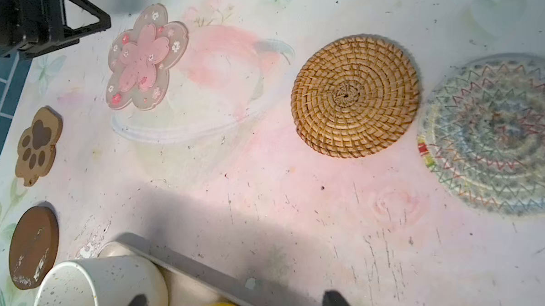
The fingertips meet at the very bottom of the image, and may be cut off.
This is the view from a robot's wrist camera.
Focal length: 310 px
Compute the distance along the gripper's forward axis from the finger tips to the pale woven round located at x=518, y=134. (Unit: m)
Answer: 0.13 metres forward.
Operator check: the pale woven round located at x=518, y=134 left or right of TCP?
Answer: I'd say right.
